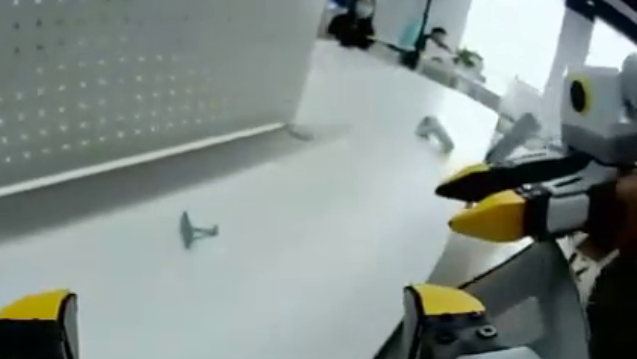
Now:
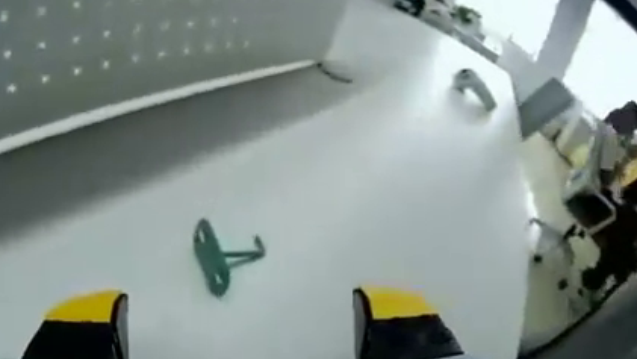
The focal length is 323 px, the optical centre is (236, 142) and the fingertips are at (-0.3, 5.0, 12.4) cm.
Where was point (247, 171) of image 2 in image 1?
[216, 194]
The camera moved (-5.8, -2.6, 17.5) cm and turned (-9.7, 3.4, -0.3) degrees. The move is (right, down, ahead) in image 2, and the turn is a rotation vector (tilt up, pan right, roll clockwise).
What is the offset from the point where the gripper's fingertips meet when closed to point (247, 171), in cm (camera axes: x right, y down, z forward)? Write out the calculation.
In image 1: (216, 194)
Lens distortion: small
With the camera's turn undone = (216, 194) rotated by (9.7, -3.4, 0.3) degrees = (197, 139)
Disparity in x = 197 - 247 = -50 px
Pixels from centre = 197 - 236 = -39 px
Depth = (focal length * move right - pixels from centre * move ahead) / disparity = (323 * (-5.8) - (-39) * 17.5) / (-50) = (-1873.4 - (-682.5)) / (-50) = -1190.9 / (-50) = 23.8 cm
Right of the camera = (x - centre x) * depth / focal length = (247 - 236) * 23.8 / 323 = 0.8 cm
Down from the camera = (y - centre y) * depth / focal length = (171 - 142) * 23.8 / 323 = 2.1 cm
From the fingertips = (right, down, depth) - fingertips = (0.8, 2.1, 23.8) - (-0.3, 5.0, 12.4) = (1.1, -2.9, 11.4) cm
Between the fingers? no
